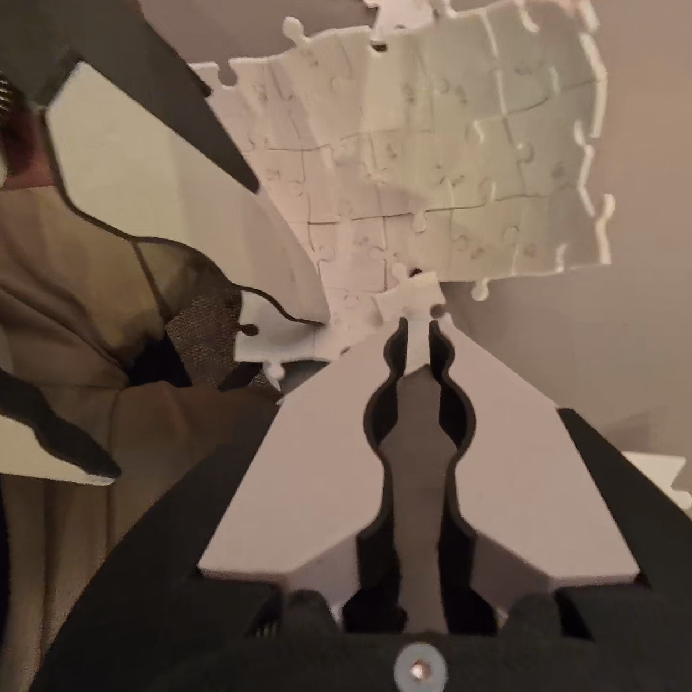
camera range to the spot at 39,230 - 28.1 cm
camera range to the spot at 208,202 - 11.9 cm
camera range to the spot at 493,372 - 10.1 cm
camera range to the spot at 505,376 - 10.0 cm
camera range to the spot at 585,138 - 10.4 cm
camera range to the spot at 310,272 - 14.6 cm
